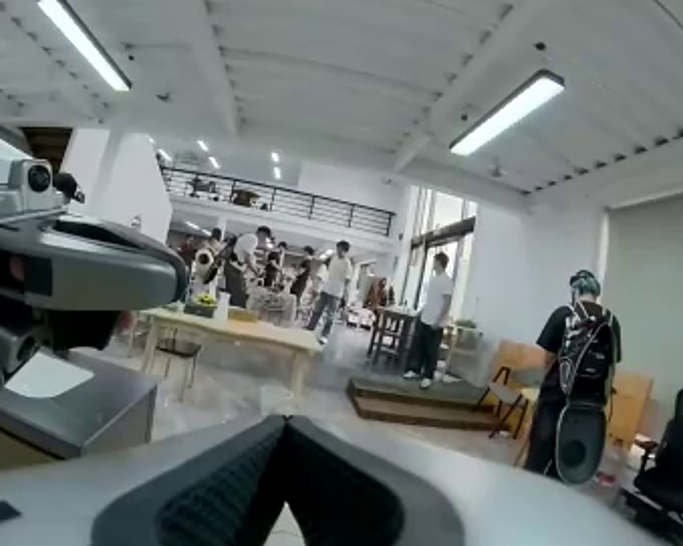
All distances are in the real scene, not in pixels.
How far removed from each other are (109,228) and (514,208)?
167.24 inches

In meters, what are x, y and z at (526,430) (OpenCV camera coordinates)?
(1.910, 1.552, 2.720)

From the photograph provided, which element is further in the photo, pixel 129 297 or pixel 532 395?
pixel 532 395

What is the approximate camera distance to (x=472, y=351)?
387.7cm

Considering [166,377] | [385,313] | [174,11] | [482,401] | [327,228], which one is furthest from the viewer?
[327,228]

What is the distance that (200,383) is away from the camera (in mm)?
2577

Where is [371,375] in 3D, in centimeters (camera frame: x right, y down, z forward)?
(36.6, 118.6, 346.3)

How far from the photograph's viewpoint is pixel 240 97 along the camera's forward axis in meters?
2.64

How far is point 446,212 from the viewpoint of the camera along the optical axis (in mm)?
4626

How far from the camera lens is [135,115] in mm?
2897

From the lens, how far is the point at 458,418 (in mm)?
2936

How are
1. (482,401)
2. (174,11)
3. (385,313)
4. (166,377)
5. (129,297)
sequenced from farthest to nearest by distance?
(385,313)
(482,401)
(166,377)
(174,11)
(129,297)

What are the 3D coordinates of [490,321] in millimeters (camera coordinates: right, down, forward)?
(1980, 627, 3912)

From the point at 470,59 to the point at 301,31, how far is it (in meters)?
1.14

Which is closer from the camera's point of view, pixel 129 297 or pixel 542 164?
pixel 129 297

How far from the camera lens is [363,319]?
4.68 meters

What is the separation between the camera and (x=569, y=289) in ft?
9.50

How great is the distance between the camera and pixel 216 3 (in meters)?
1.48

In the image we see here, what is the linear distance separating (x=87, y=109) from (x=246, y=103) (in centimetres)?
201.1

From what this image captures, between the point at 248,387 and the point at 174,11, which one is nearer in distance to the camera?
the point at 174,11

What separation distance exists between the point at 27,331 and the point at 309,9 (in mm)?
2194

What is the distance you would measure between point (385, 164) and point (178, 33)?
2406mm

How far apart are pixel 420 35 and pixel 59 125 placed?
14.458 ft
